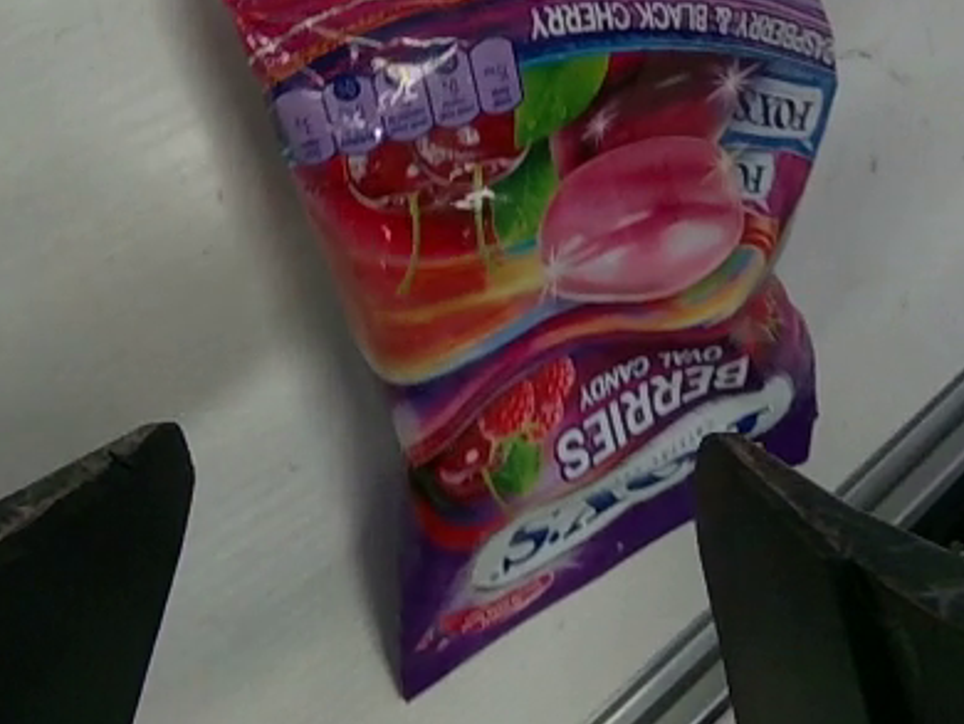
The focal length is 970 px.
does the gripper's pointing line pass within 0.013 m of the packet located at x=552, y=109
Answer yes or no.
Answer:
no
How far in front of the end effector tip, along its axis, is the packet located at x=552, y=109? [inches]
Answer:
It's 2.3 in.
